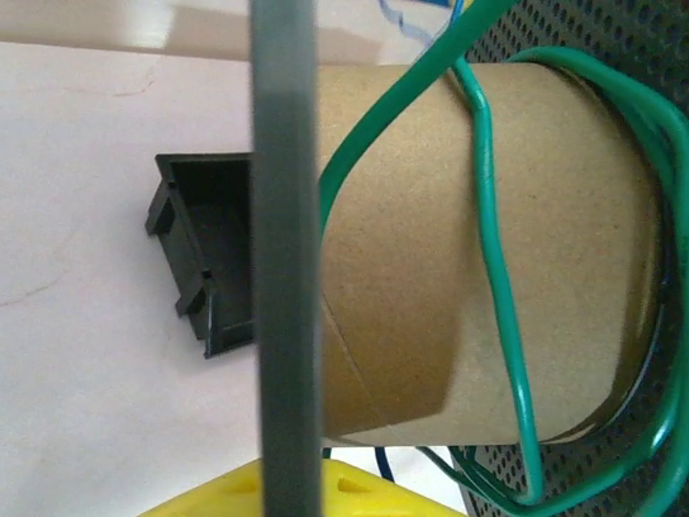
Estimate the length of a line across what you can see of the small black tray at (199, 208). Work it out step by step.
Real span ≈ 17.0 cm
Edge pixels: (197, 155), (200, 339)
Apparent span = √((200 - 197)² + (339 - 155)²) = 184 px
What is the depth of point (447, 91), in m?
0.11
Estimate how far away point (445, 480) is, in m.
0.54
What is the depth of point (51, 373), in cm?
39.6
